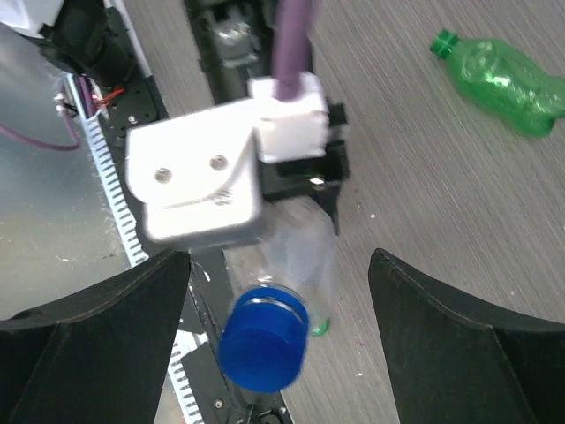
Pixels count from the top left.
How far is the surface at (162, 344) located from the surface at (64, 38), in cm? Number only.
39
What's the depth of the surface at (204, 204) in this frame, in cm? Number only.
11
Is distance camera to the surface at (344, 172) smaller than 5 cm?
No.
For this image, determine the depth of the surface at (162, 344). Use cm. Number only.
12
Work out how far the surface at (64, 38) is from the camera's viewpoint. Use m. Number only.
0.37
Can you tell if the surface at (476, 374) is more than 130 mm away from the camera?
No.
